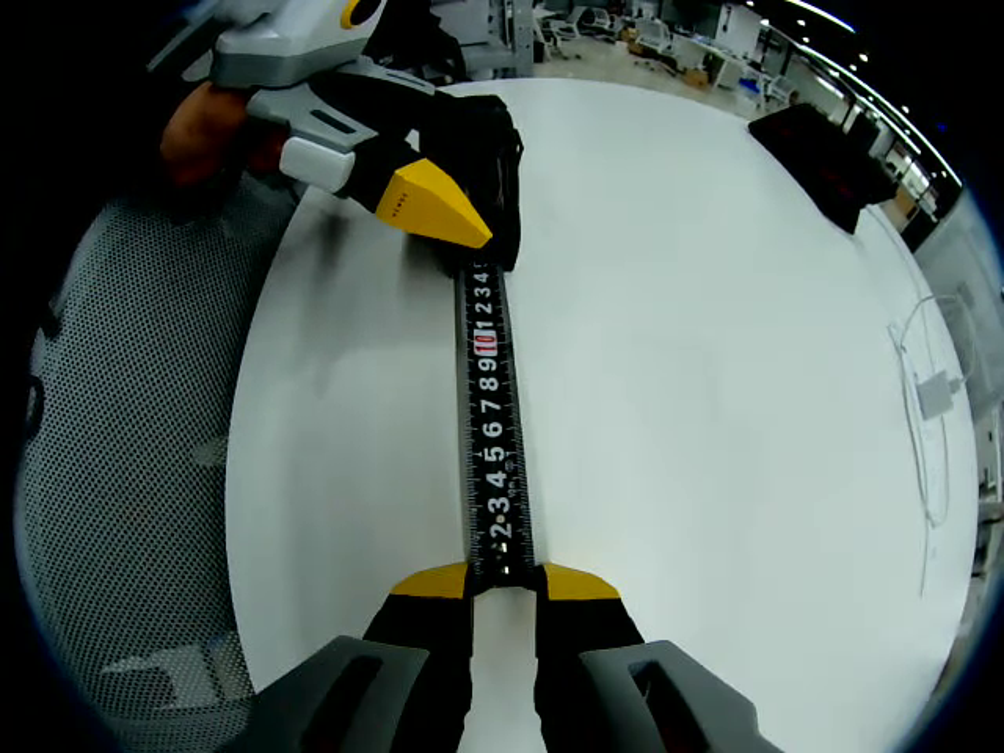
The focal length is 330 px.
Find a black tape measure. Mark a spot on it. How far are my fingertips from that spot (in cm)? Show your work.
Where the fingertips would meet: pixel (515, 551), depth ≈ 12.5 cm
Black tape measure: pixel (499, 556), depth ≈ 10.7 cm
Ahead = object depth - fingertip depth = 10.7 - 12.5 = -1.8 cm
Right of the fingertips ≈ -0.6 cm
Down from the fingertips ≈ -0.7 cm
Straight-line distance = √(ahead² + right² + down²) = √((-1.8)² + (-0.6)² + (-0.7)²) = 2.0 cm
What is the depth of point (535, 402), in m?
0.15
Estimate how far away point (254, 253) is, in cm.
19.4
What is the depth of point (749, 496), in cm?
12.8
